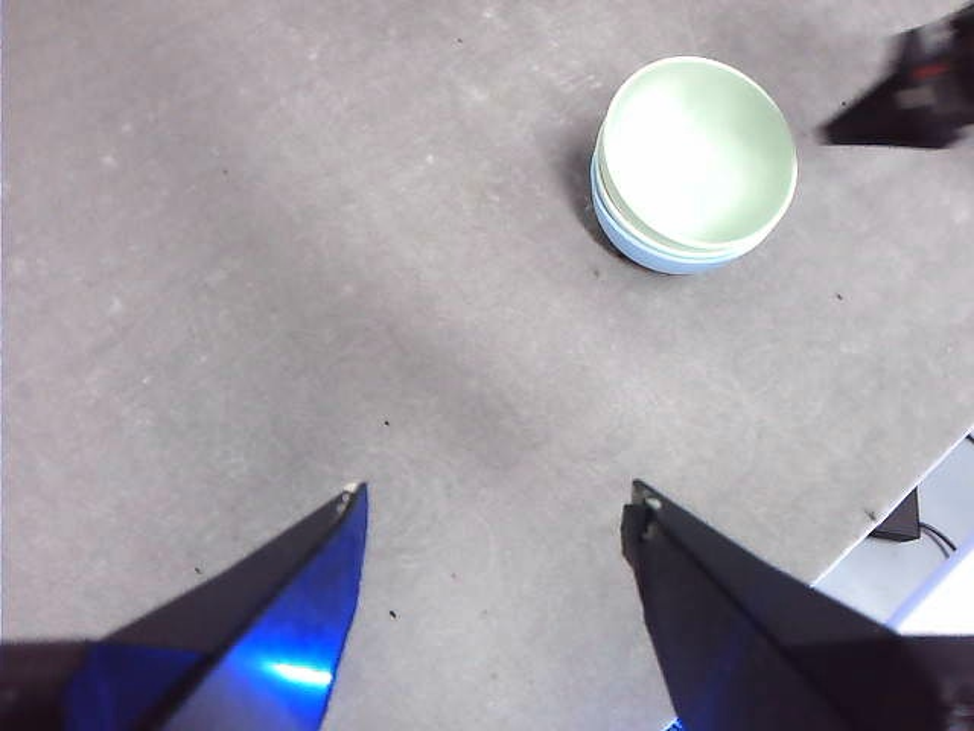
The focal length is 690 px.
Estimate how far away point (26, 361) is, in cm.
47.8
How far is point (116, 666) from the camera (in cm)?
5.9
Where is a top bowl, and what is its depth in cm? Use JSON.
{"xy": [697, 148], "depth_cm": 53.7}
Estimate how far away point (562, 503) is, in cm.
45.9
